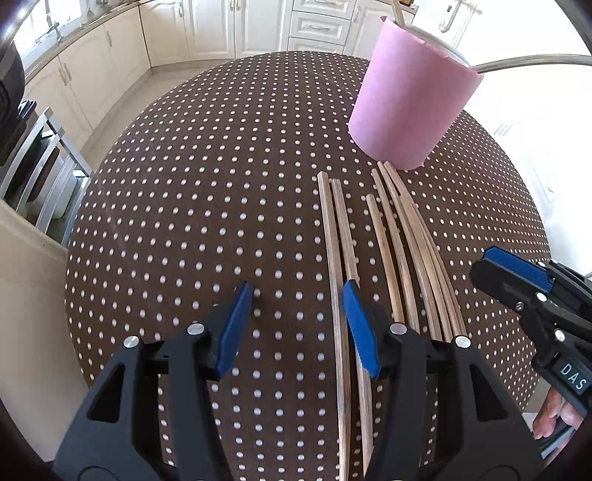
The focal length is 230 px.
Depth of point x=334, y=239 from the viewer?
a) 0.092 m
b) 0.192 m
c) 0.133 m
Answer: c) 0.133 m
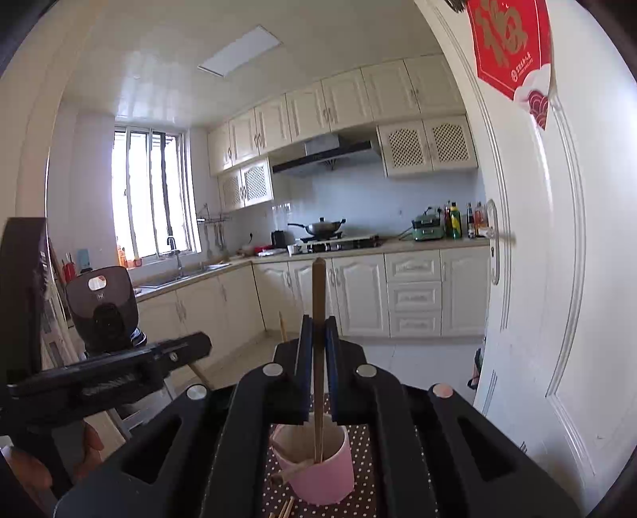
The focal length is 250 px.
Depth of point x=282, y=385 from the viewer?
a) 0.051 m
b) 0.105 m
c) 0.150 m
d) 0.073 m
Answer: d) 0.073 m
